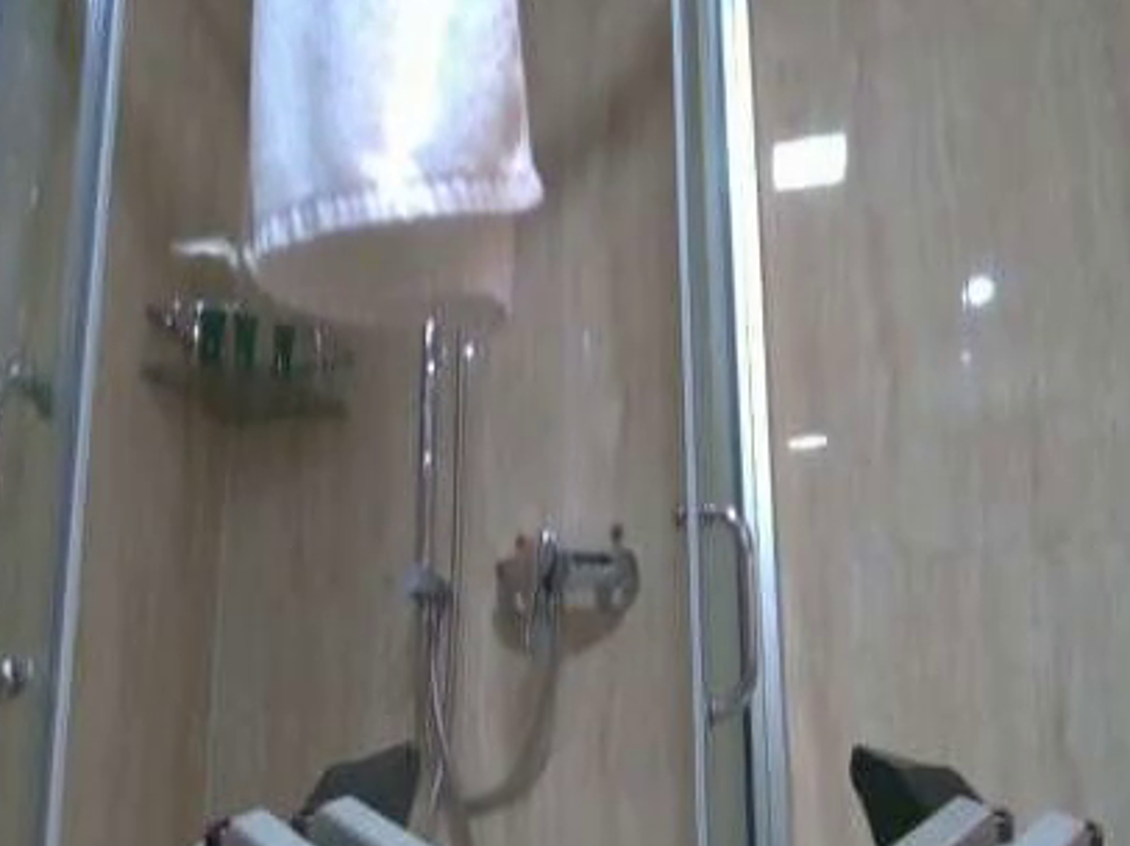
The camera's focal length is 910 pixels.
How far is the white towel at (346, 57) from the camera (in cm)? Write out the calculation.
Real size ~ 15.4 cm
Edges: (254, 57), (519, 57)
Size in the image = 519 - 254 = 265 px
Depth = focal length * real size / size in the image = 910 * 15.4 / 265 = 52.9 cm
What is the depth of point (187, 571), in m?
1.401
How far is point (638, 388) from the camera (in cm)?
136.3
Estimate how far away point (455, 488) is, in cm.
139.4
